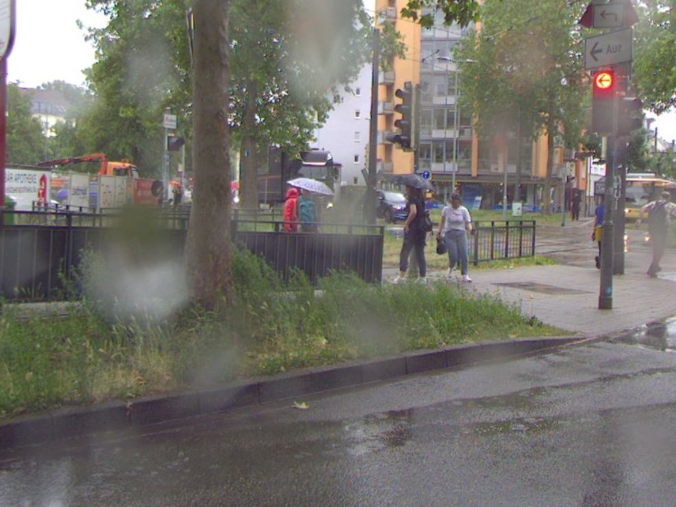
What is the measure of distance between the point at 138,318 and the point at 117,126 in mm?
50905

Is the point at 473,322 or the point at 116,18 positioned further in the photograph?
the point at 116,18

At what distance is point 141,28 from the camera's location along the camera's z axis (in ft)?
90.0

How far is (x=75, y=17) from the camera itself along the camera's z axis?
2559 cm

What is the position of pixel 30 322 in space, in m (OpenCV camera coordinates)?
(-2.65, 0.57, 6.66)

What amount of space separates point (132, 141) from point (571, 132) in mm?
50523

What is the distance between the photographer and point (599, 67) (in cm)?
1063

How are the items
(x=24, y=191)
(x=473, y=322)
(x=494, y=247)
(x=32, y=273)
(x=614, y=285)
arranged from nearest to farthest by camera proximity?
(x=32, y=273), (x=473, y=322), (x=614, y=285), (x=494, y=247), (x=24, y=191)

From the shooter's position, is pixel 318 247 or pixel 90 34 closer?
pixel 318 247

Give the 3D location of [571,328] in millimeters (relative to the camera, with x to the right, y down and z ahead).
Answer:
(2577, 782, 8807)

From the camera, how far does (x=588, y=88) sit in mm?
10746

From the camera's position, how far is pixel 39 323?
6948 millimetres

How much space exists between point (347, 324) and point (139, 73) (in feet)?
74.5

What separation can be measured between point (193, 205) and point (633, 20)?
6808mm

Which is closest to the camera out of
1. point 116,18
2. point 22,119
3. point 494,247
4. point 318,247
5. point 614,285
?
point 318,247

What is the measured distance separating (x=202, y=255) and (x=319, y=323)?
130 cm

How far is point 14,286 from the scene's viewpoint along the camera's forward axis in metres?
7.36

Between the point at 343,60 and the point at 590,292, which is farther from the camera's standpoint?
the point at 343,60

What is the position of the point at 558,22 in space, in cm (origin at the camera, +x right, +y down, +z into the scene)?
(305, -308, 1071)

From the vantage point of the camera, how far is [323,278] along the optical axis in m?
8.61

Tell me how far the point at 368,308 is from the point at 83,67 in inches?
862

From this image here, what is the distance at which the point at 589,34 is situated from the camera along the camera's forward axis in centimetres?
1082

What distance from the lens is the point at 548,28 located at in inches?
427
